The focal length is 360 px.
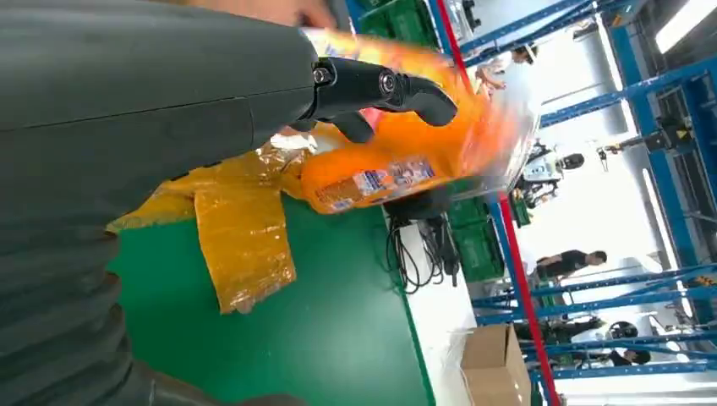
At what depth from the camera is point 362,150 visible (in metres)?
0.476

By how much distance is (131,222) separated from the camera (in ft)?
0.972

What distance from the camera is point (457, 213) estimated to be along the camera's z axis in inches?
93.07

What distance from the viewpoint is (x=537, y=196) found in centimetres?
383.3
